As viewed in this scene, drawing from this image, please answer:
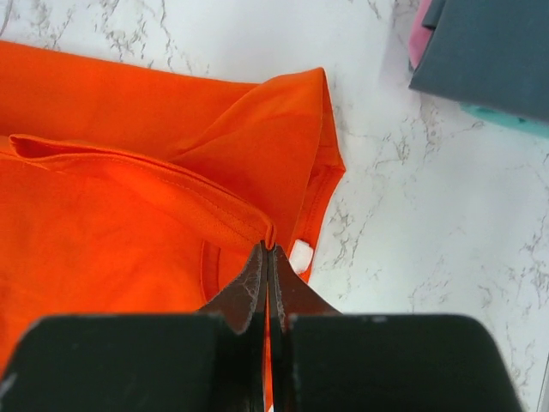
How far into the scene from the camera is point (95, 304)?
0.26m

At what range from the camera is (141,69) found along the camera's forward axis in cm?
26.6

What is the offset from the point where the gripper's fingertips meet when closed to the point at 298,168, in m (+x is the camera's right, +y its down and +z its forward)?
(0.019, -0.046, 0.077)

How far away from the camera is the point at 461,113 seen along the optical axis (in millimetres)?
295

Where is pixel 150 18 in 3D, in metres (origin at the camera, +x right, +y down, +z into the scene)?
(-0.100, -0.154, 0.272)

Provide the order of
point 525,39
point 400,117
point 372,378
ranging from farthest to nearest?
point 400,117 → point 525,39 → point 372,378

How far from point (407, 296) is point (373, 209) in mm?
81

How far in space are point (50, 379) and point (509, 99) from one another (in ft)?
0.86

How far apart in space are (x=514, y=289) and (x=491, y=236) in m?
0.05

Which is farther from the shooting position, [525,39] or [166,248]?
[166,248]

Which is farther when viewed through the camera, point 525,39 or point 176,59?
point 176,59

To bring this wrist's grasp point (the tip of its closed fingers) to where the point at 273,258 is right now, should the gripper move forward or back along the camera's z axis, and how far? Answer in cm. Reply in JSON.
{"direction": "back", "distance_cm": 2.4}

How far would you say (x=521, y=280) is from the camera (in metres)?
0.30

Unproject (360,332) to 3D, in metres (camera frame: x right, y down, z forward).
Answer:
(0.009, 0.012, 0.033)

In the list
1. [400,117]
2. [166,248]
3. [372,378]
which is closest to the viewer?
[372,378]

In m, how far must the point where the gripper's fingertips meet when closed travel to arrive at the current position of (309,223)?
0.13

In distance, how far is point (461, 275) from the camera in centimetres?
29.2

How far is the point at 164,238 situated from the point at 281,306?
203 millimetres

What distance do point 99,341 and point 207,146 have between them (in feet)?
0.73

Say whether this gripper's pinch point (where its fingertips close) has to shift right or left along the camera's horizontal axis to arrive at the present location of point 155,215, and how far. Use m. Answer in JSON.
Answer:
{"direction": "left", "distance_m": 0.091}

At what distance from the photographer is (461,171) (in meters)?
0.29

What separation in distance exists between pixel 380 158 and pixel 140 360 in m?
0.28

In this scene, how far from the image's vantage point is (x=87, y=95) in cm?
26.1

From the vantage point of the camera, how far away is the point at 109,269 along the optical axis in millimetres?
263

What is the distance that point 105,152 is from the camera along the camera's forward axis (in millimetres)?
229

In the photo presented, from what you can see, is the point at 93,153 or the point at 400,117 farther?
the point at 400,117

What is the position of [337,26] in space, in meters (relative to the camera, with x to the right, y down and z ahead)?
(0.055, -0.155, 0.286)
